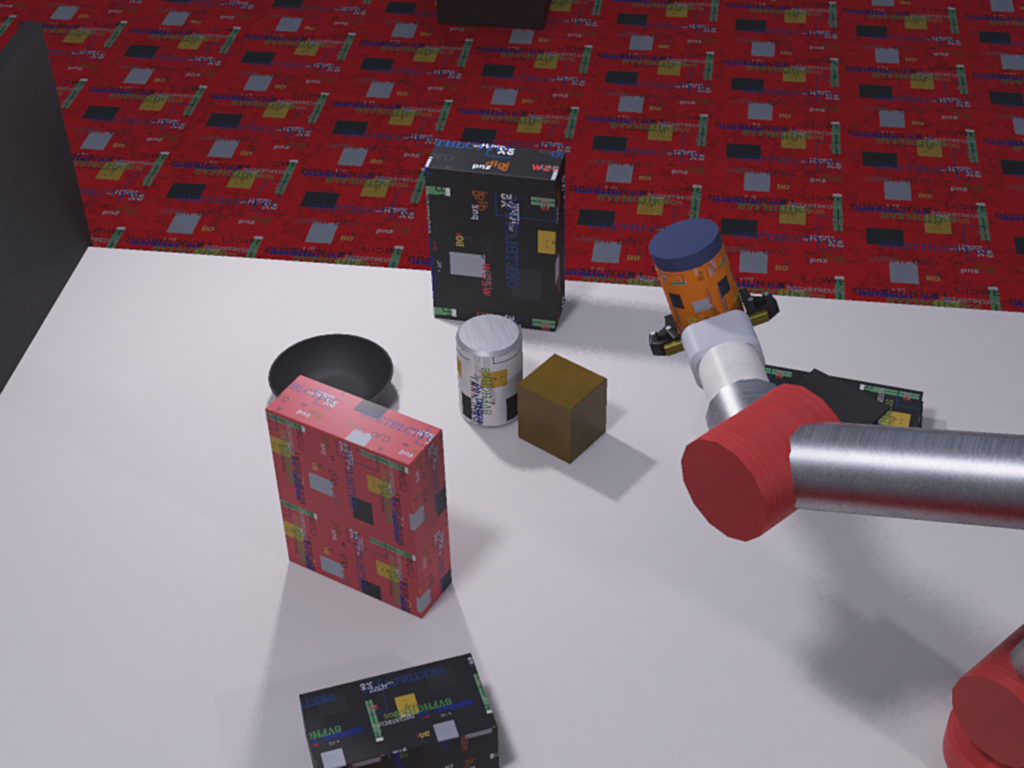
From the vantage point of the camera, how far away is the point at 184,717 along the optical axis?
4.867 ft

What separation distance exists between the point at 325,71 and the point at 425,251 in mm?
827

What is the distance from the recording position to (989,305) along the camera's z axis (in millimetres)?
3154

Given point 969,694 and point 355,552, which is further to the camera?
point 355,552

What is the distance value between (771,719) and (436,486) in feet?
1.252

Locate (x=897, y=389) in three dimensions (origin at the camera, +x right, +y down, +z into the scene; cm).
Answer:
(42.9, 0.6, 175.6)

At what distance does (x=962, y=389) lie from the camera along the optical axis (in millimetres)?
1824

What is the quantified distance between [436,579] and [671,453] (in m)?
0.331

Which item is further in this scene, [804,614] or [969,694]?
[804,614]

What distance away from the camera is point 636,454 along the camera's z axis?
1.749 m

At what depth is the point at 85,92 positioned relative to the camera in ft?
12.692

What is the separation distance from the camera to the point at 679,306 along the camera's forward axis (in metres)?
1.451

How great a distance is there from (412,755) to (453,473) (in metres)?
0.417

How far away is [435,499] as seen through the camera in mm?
1509

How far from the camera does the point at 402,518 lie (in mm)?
1488

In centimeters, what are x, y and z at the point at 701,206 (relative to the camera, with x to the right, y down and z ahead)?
(41.3, -38.7, 344.1)

